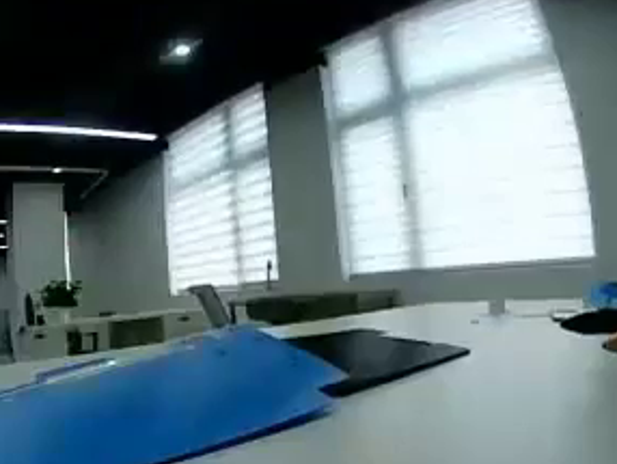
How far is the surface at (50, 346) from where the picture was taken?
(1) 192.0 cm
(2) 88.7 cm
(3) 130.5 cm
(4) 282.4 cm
4
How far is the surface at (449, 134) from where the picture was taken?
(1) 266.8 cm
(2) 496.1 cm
1
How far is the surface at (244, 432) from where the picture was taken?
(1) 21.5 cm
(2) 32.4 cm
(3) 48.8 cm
2
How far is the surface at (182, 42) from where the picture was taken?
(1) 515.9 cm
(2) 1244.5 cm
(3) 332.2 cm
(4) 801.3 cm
3
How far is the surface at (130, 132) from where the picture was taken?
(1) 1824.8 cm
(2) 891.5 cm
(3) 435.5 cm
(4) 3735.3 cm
3
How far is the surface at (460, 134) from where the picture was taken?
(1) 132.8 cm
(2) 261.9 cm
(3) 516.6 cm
2
